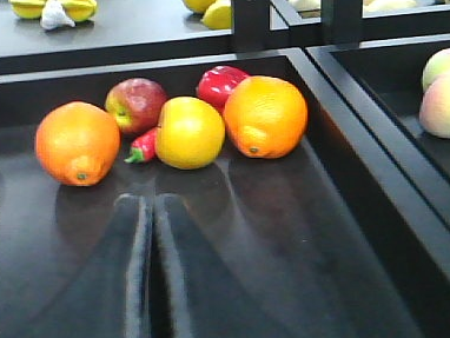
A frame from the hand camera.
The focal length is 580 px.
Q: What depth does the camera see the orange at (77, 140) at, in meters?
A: 0.610 meters.
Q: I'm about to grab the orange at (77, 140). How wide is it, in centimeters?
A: 9.1 centimeters.
